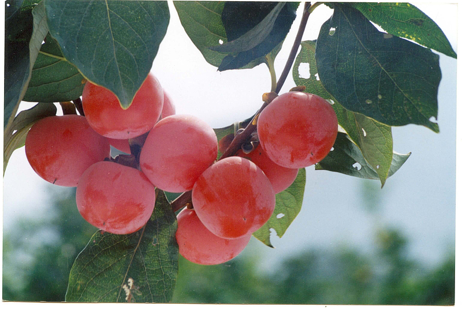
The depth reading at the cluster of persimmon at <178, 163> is 16 inches.
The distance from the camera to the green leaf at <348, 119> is 20 inches.
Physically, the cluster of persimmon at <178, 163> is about 9 inches in length.
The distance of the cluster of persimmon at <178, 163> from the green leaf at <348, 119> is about 7 inches.
